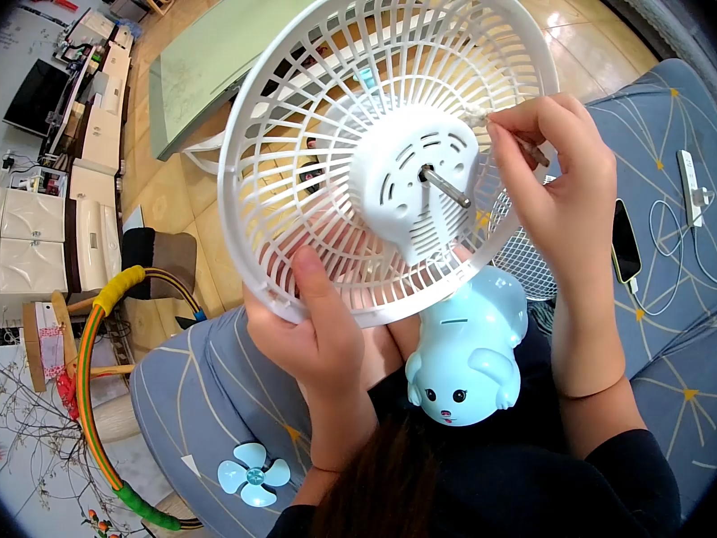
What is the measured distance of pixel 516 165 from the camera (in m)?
0.128

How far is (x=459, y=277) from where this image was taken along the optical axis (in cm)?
22.8

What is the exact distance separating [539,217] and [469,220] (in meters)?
0.080

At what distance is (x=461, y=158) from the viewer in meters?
0.154

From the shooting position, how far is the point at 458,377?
225 mm

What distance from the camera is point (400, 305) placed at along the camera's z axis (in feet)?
0.712

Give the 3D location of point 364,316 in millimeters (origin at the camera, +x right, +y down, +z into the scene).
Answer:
(5, 36, 206)

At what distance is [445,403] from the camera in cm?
23.2

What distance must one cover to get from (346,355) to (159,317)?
4.638 ft

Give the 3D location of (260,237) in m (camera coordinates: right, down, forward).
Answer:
(-0.048, -0.016, 0.130)

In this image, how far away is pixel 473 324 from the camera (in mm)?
255

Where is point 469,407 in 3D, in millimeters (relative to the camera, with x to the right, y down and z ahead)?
(107, 133, 227)

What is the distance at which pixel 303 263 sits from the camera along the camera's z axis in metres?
0.154

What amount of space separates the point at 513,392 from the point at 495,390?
26 millimetres

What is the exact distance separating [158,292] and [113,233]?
2.301 ft

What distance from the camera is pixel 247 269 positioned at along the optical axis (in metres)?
0.119
